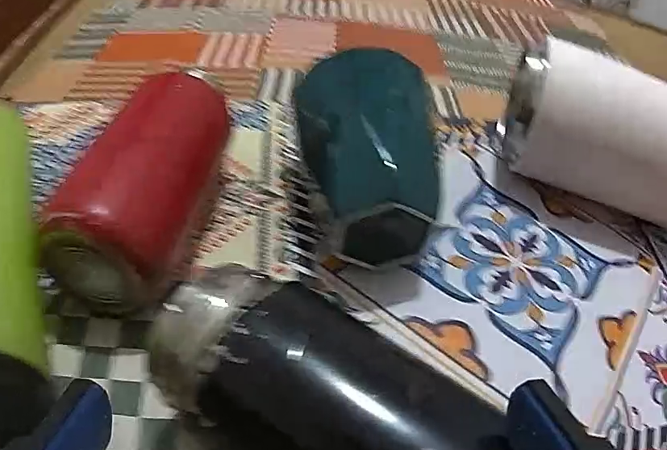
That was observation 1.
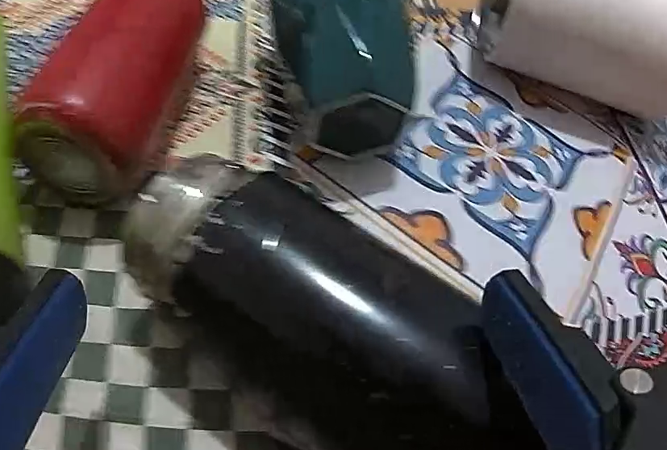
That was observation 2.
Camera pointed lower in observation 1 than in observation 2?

No.

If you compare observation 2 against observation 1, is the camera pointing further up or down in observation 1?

Up.

